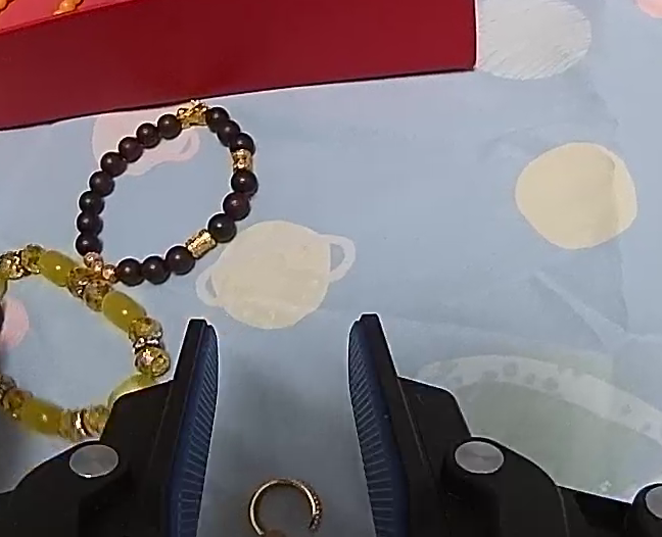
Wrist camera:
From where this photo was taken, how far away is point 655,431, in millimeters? 134 mm
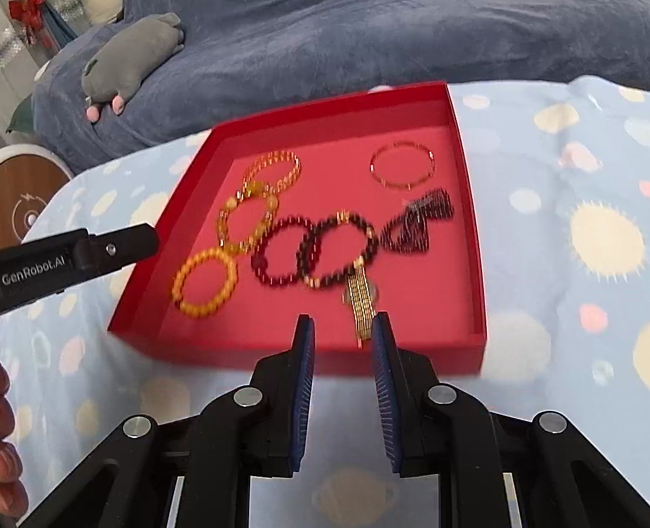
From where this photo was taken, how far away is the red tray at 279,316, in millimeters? 248 mm
